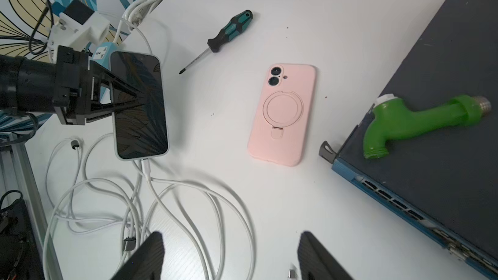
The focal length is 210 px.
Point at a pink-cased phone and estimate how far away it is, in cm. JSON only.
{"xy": [282, 114], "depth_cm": 30.5}
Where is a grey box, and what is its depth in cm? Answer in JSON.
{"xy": [464, 54], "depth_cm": 22.4}
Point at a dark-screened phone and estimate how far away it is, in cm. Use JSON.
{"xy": [138, 106], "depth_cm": 31.4}
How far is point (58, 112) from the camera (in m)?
0.242
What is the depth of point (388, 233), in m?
0.223
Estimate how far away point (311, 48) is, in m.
0.344
